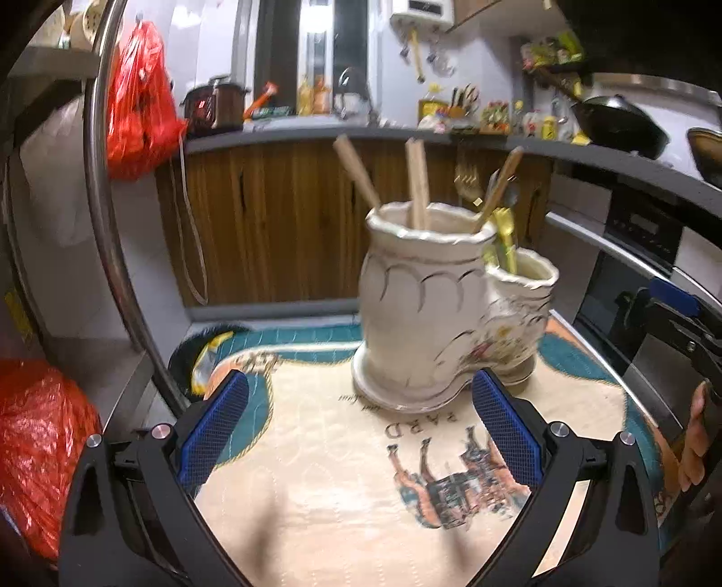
* **point column 245, row 485 depth estimate (millimetres):** 150
* **point column 348, row 357 depth (millimetres):** 271
* **point column 229, row 193 vs point column 400, row 448 nearer camera:** point column 400, row 448
* **far object point column 390, row 454 vs point column 207, row 114:** point column 207, row 114
* **distance from camera to point column 394, row 149 (millimetres):** 894
